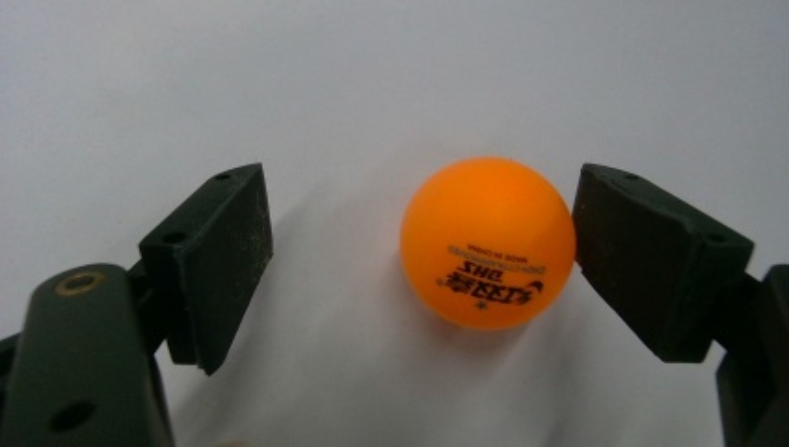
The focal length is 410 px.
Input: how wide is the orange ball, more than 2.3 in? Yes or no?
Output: No
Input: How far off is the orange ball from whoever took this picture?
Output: 3.0 in.
